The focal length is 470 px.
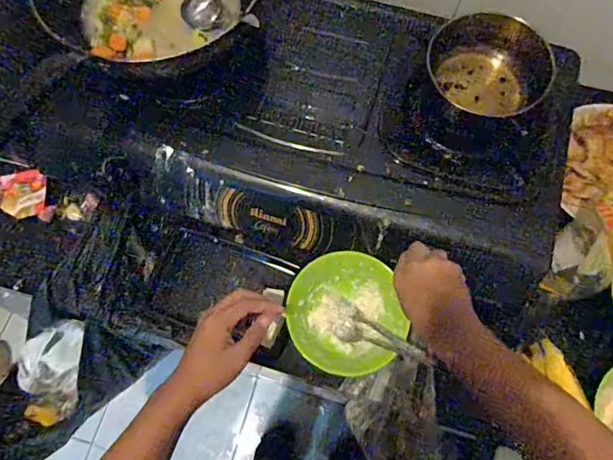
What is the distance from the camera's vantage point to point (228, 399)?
1.39 meters

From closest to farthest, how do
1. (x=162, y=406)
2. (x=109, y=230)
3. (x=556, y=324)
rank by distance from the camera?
(x=162, y=406) < (x=556, y=324) < (x=109, y=230)

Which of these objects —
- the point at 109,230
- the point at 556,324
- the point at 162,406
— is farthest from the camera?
the point at 109,230

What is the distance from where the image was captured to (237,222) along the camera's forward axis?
25.13 inches

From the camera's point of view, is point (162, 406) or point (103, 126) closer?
point (162, 406)

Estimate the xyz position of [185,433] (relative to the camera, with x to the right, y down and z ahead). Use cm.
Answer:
(-34.1, 57.4, 131.8)

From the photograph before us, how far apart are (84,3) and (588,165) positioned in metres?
0.75

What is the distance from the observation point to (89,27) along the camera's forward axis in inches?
24.23

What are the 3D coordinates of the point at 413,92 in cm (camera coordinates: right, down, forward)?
(13.7, -17.7, 60.0)

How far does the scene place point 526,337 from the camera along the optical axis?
23.85 inches

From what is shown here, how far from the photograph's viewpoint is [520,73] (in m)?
0.58

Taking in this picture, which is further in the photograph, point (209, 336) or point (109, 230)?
point (109, 230)

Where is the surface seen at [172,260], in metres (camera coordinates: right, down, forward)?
(-0.193, 0.044, 0.674)

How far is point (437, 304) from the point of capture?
0.50 metres

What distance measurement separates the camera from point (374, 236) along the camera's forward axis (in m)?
0.59

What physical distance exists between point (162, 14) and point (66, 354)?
0.51 m

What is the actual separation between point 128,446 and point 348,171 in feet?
1.28

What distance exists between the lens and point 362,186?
596 mm

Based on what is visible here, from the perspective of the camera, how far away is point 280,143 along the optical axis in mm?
599

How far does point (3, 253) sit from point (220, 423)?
879mm

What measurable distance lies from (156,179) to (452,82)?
41.1cm

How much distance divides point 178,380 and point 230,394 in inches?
38.31

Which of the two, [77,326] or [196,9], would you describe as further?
[77,326]
